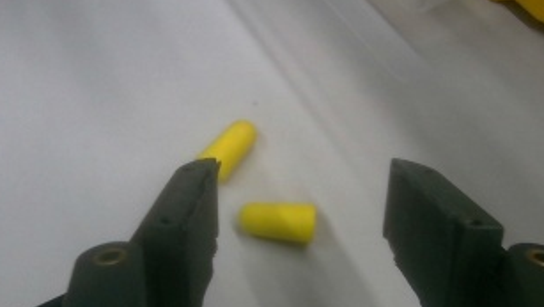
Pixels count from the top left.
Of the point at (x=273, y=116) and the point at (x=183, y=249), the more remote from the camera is the point at (x=273, y=116).
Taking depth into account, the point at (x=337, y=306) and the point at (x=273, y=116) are 7.2 centimeters apart.
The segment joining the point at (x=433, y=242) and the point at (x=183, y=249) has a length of 4.9 centimeters.
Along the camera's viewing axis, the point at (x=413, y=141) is 15.0 centimeters out.
